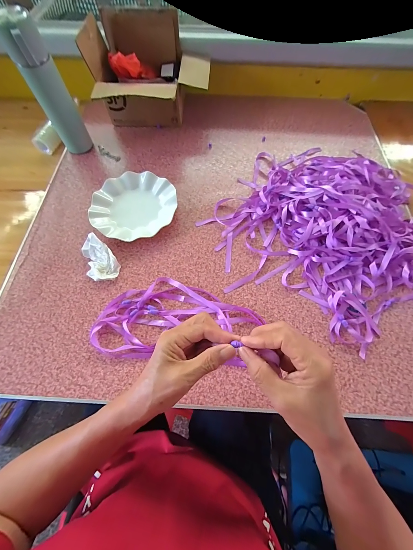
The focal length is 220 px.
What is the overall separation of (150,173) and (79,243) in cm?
22.0

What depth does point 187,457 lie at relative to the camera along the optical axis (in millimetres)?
364

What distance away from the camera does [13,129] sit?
603mm

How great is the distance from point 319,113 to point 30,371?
3.028ft

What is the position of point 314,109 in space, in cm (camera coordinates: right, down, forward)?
(31.9, -49.0, 64.3)

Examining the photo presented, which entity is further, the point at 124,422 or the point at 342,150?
the point at 342,150

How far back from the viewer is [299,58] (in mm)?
631

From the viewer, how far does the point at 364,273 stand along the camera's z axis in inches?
16.94

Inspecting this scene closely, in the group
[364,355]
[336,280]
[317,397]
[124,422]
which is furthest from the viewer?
[336,280]

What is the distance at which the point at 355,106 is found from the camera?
642 millimetres

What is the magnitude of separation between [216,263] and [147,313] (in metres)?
0.16

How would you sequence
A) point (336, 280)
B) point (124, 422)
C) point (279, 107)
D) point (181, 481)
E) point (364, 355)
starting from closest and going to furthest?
point (124, 422) → point (181, 481) → point (364, 355) → point (336, 280) → point (279, 107)

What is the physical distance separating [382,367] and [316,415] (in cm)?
25.6

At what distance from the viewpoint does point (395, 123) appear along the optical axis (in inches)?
26.12

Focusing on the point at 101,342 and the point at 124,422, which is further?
the point at 101,342

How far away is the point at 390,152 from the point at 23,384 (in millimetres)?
992

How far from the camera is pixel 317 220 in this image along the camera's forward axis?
43.8 cm

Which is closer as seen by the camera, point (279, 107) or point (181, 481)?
point (181, 481)

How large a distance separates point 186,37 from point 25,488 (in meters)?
0.90

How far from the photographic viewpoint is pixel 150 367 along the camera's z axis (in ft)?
0.81

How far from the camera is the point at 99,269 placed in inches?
16.75

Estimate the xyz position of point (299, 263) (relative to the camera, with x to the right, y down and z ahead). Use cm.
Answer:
(18.7, -2.3, 44.3)

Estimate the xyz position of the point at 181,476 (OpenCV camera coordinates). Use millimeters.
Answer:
(-34, 278, 307)
